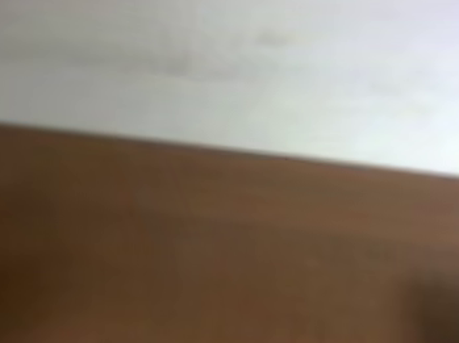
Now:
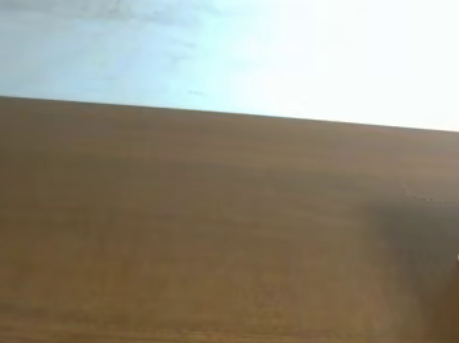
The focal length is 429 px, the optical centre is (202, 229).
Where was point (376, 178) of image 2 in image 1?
[419, 246]
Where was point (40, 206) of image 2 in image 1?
[117, 270]
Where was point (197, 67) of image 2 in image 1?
[258, 116]
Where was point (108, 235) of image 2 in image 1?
[174, 306]
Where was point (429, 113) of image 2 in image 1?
out of view
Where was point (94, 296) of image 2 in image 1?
out of view
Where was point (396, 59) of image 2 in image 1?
[456, 118]
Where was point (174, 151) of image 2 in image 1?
[232, 207]
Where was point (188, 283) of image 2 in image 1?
out of view
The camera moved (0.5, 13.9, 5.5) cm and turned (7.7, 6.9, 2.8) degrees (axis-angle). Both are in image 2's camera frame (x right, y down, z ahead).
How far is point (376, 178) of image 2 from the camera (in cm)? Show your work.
Match in image 1: (419, 246)
Lens distortion: small
Corrected for the turn = (419, 246) rotated by (-7.7, -6.9, -2.8) degrees = (362, 293)
Shift in y = 293 − 178 = 115 px
Pixels from centre = 293 − 229 = 64 px
Depth = (focal length × move down − pixels from centre × move ahead) / shift = (429 × 13.9 − 64 × 5.5) / 115 = (5963.1 − 352) / 115 = 5611.1 / 115 = 48.8 cm
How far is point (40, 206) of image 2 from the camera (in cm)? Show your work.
Match in image 1: (117, 270)
Lens distortion: small
Corrected for the turn = (117, 270) rotated by (-7.7, -6.9, -2.8) degrees = (63, 337)
Shift in y = 337 − 206 = 131 px
Pixels from centre = 337 − 229 = 108 px
Depth = (focal length × move down − pixels from centre × move ahead) / shift = (429 × 13.9 − 108 × 5.5) / 131 = (5963.1 − 594) / 131 = 5369.1 / 131 = 41.0 cm
